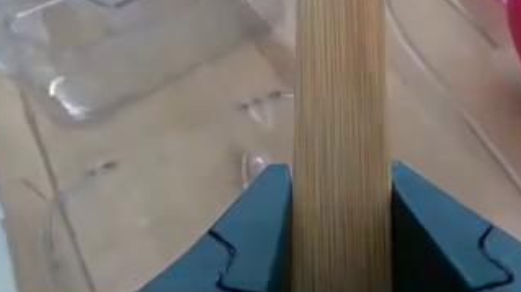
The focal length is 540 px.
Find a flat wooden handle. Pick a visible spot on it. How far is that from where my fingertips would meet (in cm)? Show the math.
Where the fingertips would meet: at (343, 192), depth ≈ 10.9 cm
Flat wooden handle: at (342, 5), depth ≈ 9.8 cm
Ahead = object depth − fingertip depth = 9.8 − 10.9 = -1.1 cm
Right of the fingertips ≈ -0.1 cm
Down from the fingertips ≈ -3.6 cm
Total distance = √(ahead² + right² + down²) = √((-1.1)² + (-0.1)² + (-3.6)²) = 3.8 cm
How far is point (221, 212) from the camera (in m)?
0.241
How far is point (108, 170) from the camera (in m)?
0.252
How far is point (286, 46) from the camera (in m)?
0.288
